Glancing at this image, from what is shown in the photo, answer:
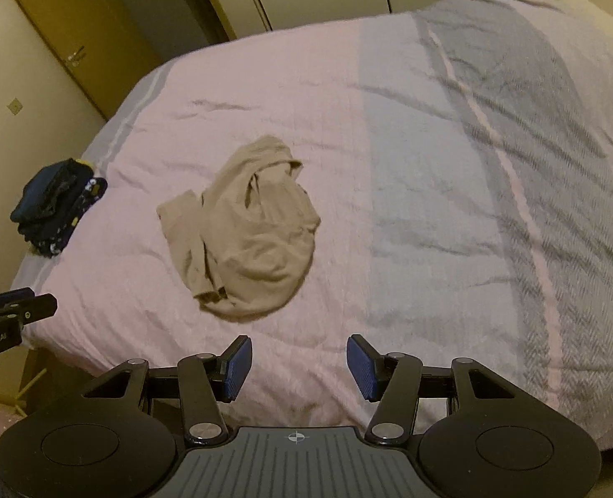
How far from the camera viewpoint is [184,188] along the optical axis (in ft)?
2.319

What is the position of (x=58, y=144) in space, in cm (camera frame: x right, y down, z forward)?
(-162.2, -74.5, 150.0)

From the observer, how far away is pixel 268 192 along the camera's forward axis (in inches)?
23.48

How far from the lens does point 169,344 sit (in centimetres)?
44.0

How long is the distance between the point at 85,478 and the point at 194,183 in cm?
73.6

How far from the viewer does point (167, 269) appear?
1.808 ft

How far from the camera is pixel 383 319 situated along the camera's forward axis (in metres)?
0.404

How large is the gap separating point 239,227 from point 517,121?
63.9 centimetres

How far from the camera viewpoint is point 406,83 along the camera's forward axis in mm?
695

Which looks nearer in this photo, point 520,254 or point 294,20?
point 520,254

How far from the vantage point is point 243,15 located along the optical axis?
1.715 m

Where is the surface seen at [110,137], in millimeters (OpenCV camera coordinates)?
(-801, -484, 1055)

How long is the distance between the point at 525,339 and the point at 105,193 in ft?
3.649

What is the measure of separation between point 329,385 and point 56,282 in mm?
780

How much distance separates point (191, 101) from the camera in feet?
3.164

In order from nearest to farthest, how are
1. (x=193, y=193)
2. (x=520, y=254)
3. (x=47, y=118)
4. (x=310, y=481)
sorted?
1. (x=310, y=481)
2. (x=520, y=254)
3. (x=193, y=193)
4. (x=47, y=118)

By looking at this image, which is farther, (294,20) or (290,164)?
(294,20)

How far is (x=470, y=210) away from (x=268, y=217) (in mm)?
356

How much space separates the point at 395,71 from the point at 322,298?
67.1cm

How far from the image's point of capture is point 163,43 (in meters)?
2.285

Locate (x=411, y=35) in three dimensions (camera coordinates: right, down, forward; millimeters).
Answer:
(370, -740, 843)

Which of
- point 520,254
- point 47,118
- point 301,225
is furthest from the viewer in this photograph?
point 47,118

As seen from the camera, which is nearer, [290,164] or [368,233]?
[368,233]
